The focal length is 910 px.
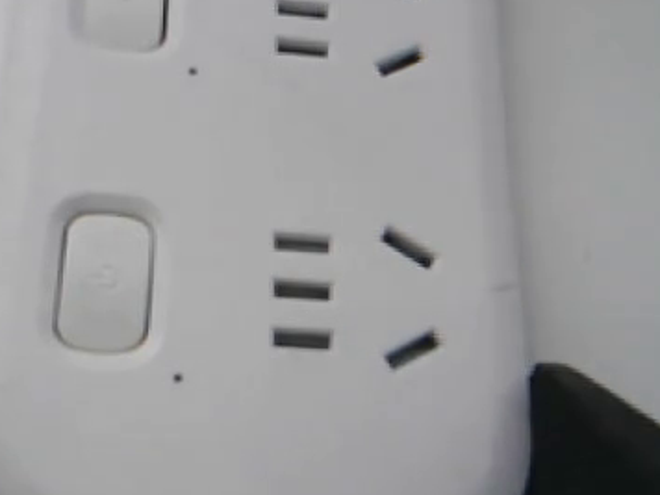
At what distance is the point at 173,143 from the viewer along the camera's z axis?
0.12 metres

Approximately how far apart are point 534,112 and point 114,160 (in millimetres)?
84

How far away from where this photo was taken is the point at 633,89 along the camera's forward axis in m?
0.17

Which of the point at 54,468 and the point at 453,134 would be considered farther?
the point at 453,134

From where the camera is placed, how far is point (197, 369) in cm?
11.0

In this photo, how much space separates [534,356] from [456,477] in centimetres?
4.5

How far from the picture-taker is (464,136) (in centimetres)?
13.0

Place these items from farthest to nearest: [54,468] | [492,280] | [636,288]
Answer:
[636,288], [492,280], [54,468]

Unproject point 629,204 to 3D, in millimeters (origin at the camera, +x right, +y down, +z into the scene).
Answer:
(52, -8, 167)

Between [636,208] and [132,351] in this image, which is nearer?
[132,351]

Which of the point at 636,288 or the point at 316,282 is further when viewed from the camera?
the point at 636,288

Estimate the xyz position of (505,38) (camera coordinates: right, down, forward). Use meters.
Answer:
(0.032, -0.039, 0.172)

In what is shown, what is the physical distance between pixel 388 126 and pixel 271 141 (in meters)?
0.02

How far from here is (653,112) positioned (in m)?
0.17

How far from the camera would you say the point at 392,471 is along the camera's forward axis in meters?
0.11

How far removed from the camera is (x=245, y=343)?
11.3 centimetres

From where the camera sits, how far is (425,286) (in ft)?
0.40

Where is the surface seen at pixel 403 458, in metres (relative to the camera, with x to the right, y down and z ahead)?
(0.009, 0.026, 0.113)

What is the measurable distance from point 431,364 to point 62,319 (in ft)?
0.15

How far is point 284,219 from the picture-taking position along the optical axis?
0.12 meters

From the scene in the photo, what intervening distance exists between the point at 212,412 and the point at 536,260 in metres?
0.07

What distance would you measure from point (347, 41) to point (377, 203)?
0.02 m

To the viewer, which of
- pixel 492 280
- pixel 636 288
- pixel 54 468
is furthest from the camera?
pixel 636 288
